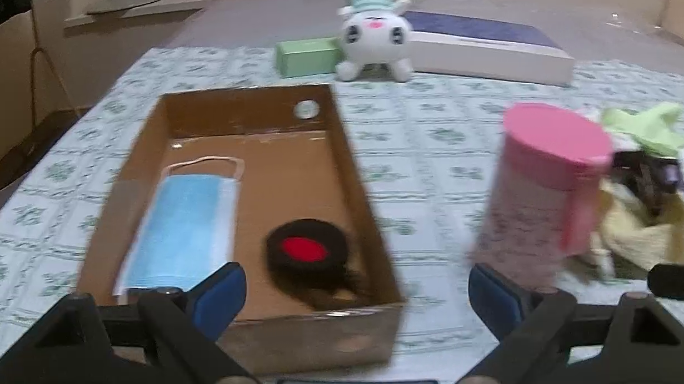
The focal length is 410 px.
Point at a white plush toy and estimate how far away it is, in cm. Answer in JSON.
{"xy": [374, 35], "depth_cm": 65.1}
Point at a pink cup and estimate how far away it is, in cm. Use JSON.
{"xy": [540, 218], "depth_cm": 28.7}
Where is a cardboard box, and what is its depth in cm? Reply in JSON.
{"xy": [300, 171], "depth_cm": 45.3}
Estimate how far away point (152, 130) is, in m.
0.420
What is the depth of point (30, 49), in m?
1.179
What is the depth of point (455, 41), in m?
0.729
